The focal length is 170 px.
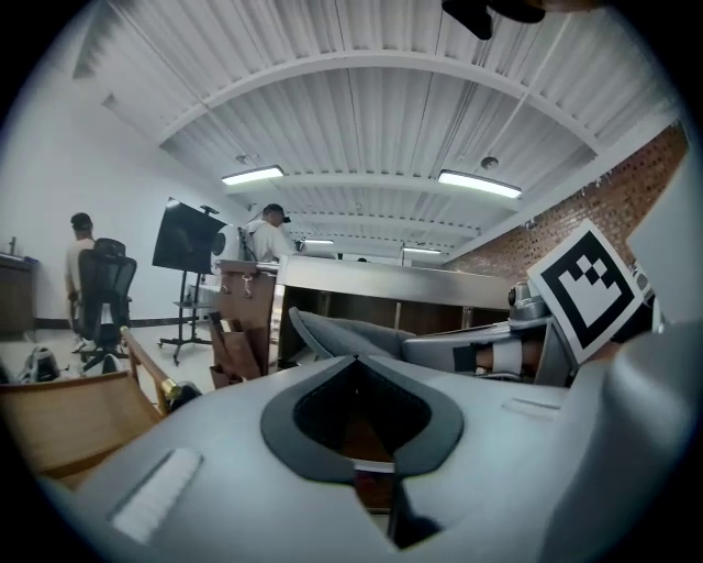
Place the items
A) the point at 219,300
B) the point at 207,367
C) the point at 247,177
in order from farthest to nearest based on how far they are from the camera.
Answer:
1. the point at 247,177
2. the point at 207,367
3. the point at 219,300

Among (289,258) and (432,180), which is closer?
(289,258)

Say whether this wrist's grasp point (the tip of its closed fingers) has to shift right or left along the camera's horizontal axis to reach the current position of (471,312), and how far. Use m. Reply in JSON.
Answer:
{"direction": "right", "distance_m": 0.583}

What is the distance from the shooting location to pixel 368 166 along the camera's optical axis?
2232mm

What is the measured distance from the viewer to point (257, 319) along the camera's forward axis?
0.427 meters

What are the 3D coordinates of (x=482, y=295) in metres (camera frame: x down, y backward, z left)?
(0.043, -0.339, -0.319)

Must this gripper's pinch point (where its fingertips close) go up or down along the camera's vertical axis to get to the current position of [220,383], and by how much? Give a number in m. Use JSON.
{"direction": "down", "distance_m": 0.316}

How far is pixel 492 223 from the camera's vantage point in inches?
112.73

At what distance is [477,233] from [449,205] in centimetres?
147.4

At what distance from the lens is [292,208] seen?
387.7 centimetres

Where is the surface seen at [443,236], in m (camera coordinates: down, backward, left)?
(-1.122, -4.165, -2.544)

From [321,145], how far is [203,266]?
2.202 meters

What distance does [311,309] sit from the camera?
2.143 ft

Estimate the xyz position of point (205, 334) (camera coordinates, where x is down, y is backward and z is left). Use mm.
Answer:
(901, -2027, 2275)

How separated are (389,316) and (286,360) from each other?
0.506 meters

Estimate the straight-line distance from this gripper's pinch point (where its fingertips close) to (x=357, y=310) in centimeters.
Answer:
69.9

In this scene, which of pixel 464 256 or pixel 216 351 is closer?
pixel 216 351

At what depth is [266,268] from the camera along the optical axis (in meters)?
0.425

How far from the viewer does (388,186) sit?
239.4 centimetres

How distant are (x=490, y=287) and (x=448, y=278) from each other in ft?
0.388

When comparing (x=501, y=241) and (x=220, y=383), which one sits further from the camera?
(x=501, y=241)

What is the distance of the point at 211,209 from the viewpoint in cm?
165.6

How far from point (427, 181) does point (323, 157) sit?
1633 mm

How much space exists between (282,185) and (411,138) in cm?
222.1

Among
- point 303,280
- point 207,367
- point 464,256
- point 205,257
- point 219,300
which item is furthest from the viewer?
point 464,256

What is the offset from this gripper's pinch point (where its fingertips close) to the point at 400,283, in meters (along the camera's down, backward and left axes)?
(-0.040, -0.260, -0.105)

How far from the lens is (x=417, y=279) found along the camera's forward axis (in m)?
0.364
